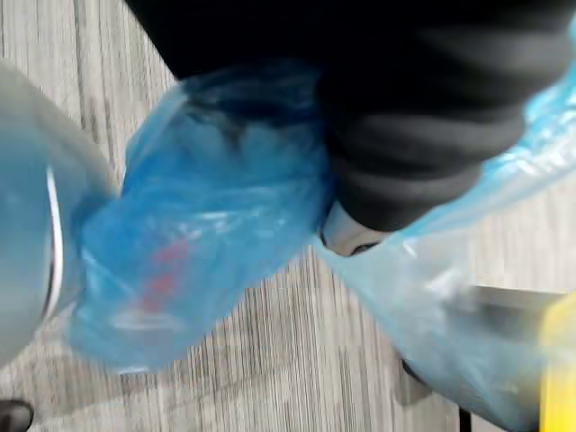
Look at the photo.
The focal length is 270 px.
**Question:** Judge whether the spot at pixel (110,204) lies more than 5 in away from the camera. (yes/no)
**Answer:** no

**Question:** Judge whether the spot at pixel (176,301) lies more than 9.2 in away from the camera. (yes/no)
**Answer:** no

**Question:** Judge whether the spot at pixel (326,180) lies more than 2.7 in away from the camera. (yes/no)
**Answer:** yes

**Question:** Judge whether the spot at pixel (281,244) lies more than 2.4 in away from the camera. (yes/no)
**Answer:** yes

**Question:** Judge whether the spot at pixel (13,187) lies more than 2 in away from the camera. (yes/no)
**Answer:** yes

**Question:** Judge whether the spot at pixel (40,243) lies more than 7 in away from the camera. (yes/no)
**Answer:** no

